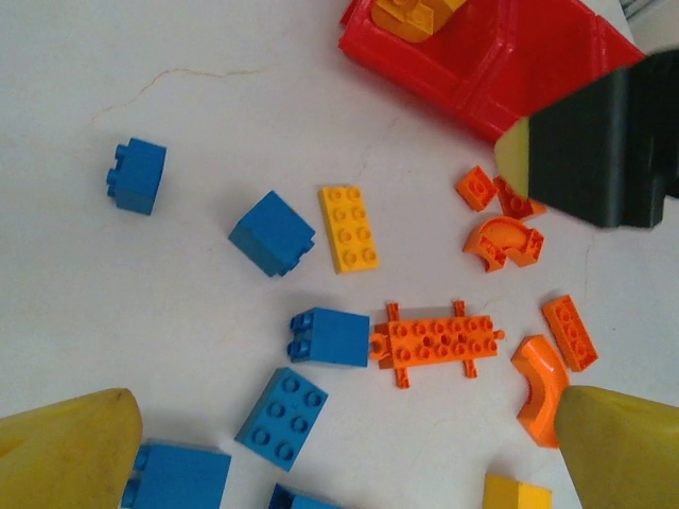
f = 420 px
In three-dimensional space, how far apart are the blue bricks at (273, 233) and the orange arch at (539, 384) (inches)? A rough figure will do. Digits only.
10
Taking depth into account, what's the distance between pixel (190, 109) and the orange studded plate at (436, 341) (inches)? A rough figure will do. Digits only.
9
Which of the blue bricks at (273, 233) and the orange arch at (539, 384) is at the greater distance from the camera?
orange arch
How far is the orange studded plate at (436, 341) from where the picture was taken (inches)? A rough figure will do. Digits only.
12
distance from camera to pixel (190, 109) (inches)? A rough figure will do. Digits only.
11
How far is pixel (238, 249) from pixel (655, 333) (inches)? A rough figure will do. Digits only.
18
Find the depth of pixel (238, 249). Use inches. A rough figure will do. Digits only.
11
What distance is pixel (361, 284) from the camera at (inches)? A rough figure will do. Digits only.
12
